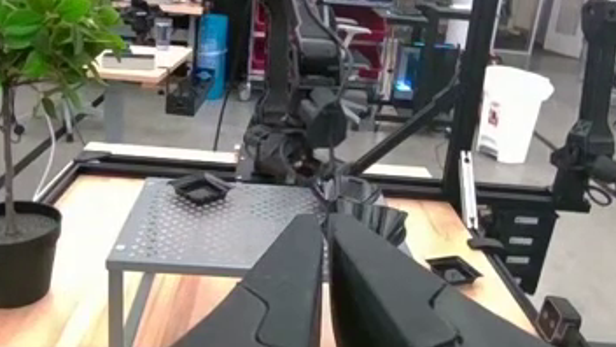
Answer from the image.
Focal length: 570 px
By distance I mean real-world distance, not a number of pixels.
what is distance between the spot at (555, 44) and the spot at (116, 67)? approx 437.5 cm
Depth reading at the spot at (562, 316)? 72.3 cm.
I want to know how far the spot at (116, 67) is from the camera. 212.4 cm from the camera.
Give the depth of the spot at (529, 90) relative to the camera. It's roughly 387.8 cm from the lens.
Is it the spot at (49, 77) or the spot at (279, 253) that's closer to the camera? That would be the spot at (279, 253).
